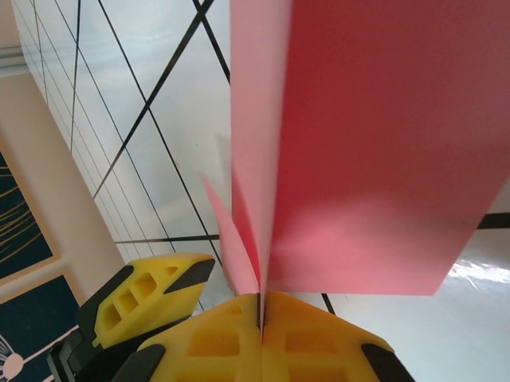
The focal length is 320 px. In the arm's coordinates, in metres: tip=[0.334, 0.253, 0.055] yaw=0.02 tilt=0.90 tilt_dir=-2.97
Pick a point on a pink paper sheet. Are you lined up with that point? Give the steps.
Pink paper sheet: pixel (394, 167)
Where the gripper would land if it went straight down: (338, 256)
Offset right in the picture ~ 0.012 m
Offset up in the picture ~ 0.041 m
Picture right, in the arm's axes = (cos(yaw), sin(yaw)) = (cos(0.02), sin(0.02)) = (1.000, 0.020)
Picture up, in the arm's axes = (-sin(yaw), cos(yaw)) = (-0.020, 1.000)
Move = offset right * picture right + offset up * picture up = 0.012 * (1.000, 0.020) + 0.041 * (-0.020, 1.000) = (0.011, 0.041) m
New position = tip + move = (0.334, 0.253) + (0.011, 0.041) = (0.345, 0.294) m
Distance to move = sqrt(0.011**2 + 0.041**2) = 0.042 m
Lined up (within 0.02 m)? 0.042 >= 0.02, so no
